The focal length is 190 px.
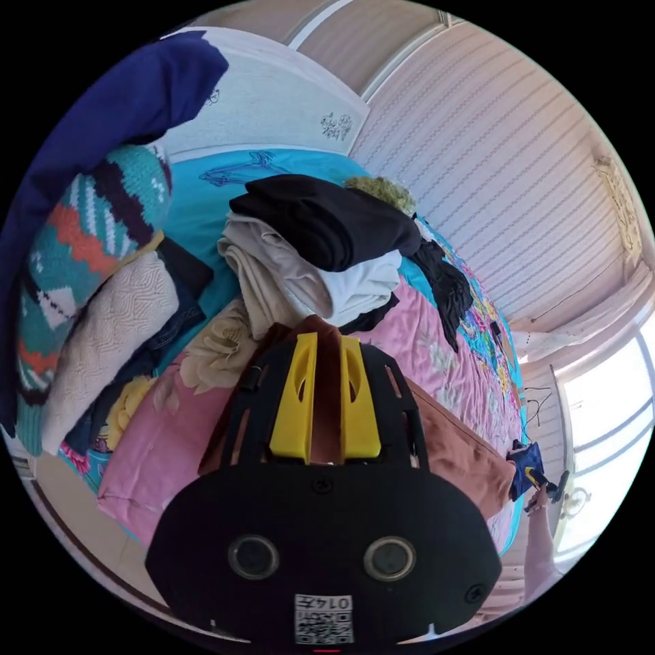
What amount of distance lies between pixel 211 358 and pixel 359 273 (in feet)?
0.745

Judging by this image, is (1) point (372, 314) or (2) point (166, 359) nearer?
(2) point (166, 359)

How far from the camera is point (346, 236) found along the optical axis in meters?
0.158

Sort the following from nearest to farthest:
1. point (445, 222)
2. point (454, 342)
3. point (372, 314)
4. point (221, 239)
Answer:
point (221, 239) → point (372, 314) → point (454, 342) → point (445, 222)

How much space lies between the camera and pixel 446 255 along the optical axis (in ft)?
3.751

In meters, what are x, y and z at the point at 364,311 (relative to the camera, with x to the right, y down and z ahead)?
(0.067, -0.045, 0.377)

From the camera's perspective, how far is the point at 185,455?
0.163 m

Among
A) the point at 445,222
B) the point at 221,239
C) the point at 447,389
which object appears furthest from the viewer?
the point at 445,222

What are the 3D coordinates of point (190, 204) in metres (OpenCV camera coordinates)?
(-0.338, -0.313, 0.324)

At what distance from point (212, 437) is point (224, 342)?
13.2cm

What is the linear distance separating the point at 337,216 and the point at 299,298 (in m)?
0.102

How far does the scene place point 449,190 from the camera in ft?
3.564

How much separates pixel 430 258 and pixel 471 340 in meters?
0.422

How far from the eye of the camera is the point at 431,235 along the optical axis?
3.310ft

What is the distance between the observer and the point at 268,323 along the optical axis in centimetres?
25.6

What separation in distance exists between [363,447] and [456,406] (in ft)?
1.912

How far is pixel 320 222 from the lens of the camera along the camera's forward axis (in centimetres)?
16.0

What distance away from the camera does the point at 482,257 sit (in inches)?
51.90

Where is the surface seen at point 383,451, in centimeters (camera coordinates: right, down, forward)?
(1.9, 4.3, 6.1)

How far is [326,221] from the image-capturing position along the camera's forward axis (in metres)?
0.160

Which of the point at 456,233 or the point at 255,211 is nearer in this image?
the point at 255,211

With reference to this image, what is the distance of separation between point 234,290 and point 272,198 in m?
0.173

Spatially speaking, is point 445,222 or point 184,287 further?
point 445,222
